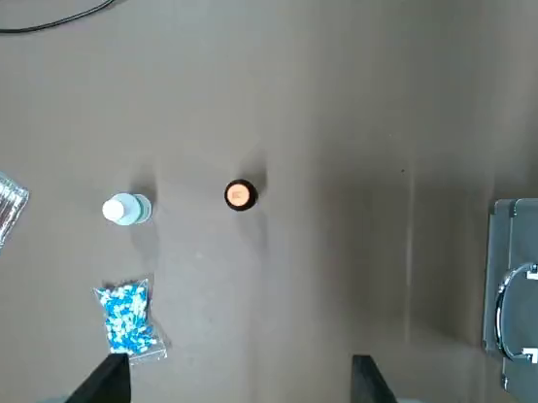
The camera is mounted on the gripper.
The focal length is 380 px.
If pixels are streamed from the bottom row upward, does the dark vial arrive after the speckled blue-white packet at (132,319)? -> Yes
If a horizontal line sweeps up the photo from its bottom edge, which would it touch first, the dark vial or the speckled blue-white packet at (132,319)? -> The speckled blue-white packet
If I add a logo on one half, which half keeps it off the smooth round bottle at (127,210), left or right? -> Right
Reading the scene right to left like a line of text, which comes first, the smooth round bottle at (127,210) or the dark vial? -> The dark vial
Would a hand coming straight in from the right edge of the frame pass the speckled blue-white packet at (132,319)'s horizontal position before reaching the dark vial's? -> No
